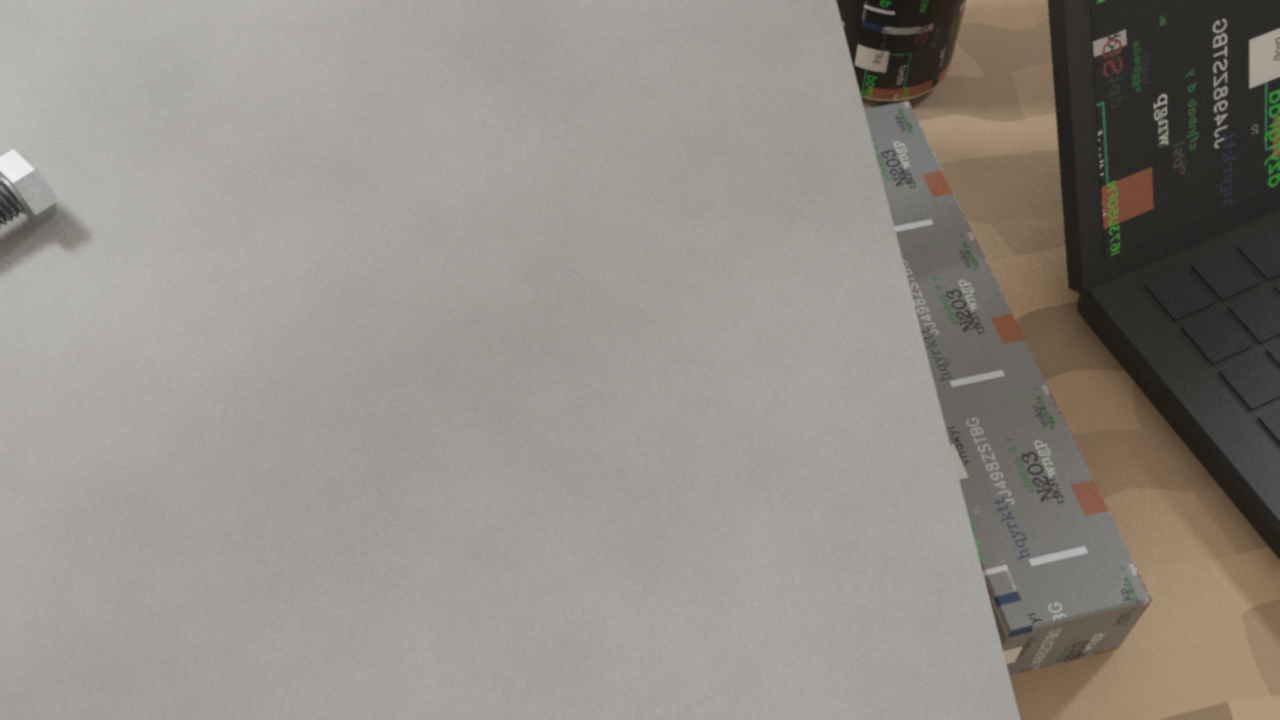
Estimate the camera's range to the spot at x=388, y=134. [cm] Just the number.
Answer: 28.2
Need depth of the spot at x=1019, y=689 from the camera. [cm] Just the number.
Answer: 40.1
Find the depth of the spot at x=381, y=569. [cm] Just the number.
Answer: 22.8
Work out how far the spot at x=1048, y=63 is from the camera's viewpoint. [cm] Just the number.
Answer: 54.2
